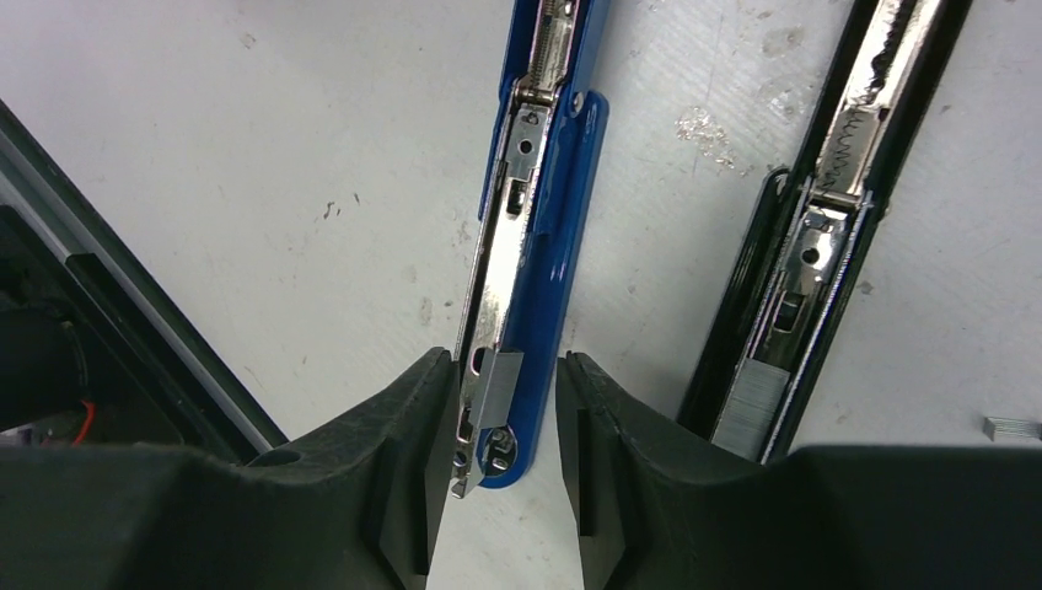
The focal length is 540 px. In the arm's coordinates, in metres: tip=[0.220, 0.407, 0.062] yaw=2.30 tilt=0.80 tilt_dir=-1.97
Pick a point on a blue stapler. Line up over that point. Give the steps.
Blue stapler: pixel (552, 117)
Going straight down, the gripper lands at: (554, 329)
Error right in the picture ~ 0.003 m
Error up in the picture ~ 0.068 m
Picture right, in the arm's axes = (cos(yaw), sin(yaw)) = (cos(2.30), sin(2.30)) = (-0.666, 0.746)
Picture up, in the arm's axes = (-sin(yaw), cos(yaw)) = (-0.746, -0.666)
Move = error right * picture right + error up * picture up = 0.003 * (-0.666, 0.746) + 0.068 * (-0.746, -0.666) = (-0.053, -0.043) m
Target = tip + move = (0.220, 0.407) + (-0.053, -0.043) = (0.167, 0.364) m
Distance to move = sqrt((-0.053)**2 + (-0.043)**2) = 0.068 m
Already lined up (within 0.02 m)? 0.068 >= 0.02, so no
